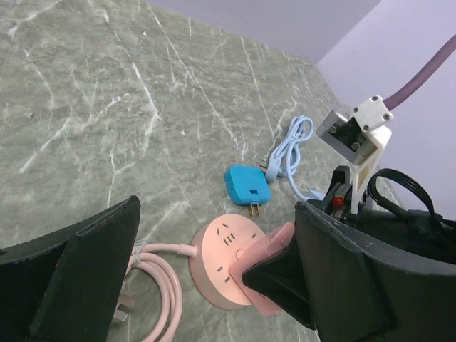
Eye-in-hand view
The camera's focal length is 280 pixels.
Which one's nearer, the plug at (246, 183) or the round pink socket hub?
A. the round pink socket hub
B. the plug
A.
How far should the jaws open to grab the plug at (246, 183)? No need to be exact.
3 inches
